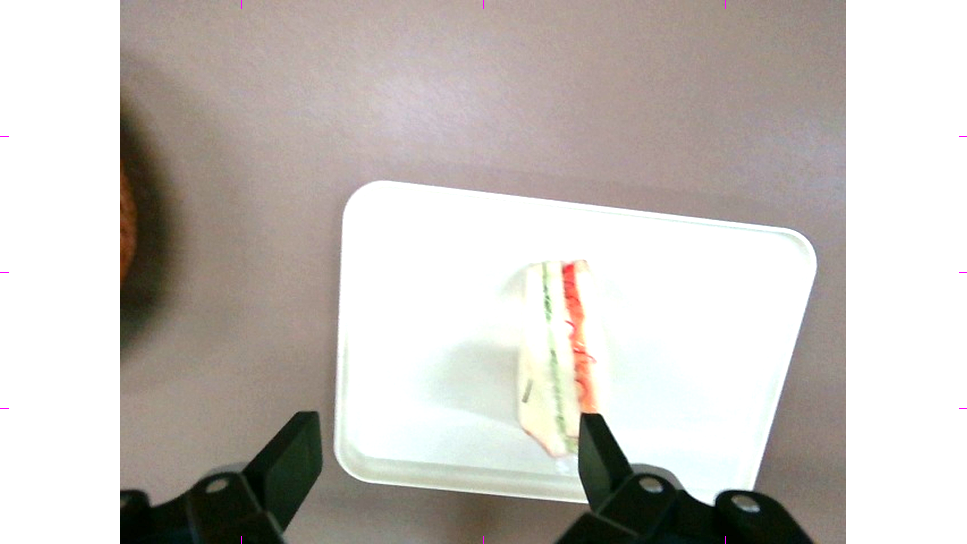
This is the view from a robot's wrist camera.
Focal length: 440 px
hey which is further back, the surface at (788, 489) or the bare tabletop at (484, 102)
surface at (788, 489)
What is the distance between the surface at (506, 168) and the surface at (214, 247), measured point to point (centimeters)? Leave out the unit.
24.5
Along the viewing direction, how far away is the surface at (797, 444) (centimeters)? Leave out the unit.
39.6
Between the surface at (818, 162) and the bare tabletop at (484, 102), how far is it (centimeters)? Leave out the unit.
26.4
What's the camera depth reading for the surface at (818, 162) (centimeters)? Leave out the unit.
34.2
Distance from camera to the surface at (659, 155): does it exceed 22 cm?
yes
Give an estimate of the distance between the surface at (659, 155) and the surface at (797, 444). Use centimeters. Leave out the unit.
29.2
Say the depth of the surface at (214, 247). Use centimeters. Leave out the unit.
35.6
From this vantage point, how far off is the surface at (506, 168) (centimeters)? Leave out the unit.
34.3
